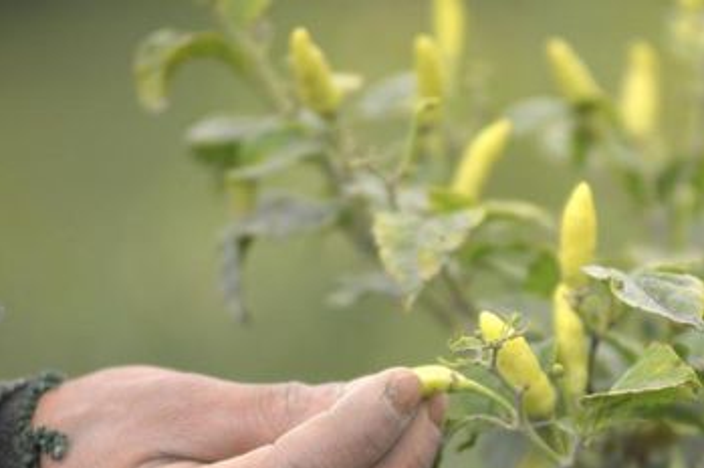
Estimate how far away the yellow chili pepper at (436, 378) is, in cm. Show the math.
Opposite edges: (416, 377), (461, 378)
Real span ~ 1.7 cm
Apparent span = sqrt((461 - 416)**2 + (378 - 377)**2) = 45 px
Focal length ~ 4250 px
Distance = focal length * real span / apparent span = 4250 * 1.7 / 45 = 160.6 cm
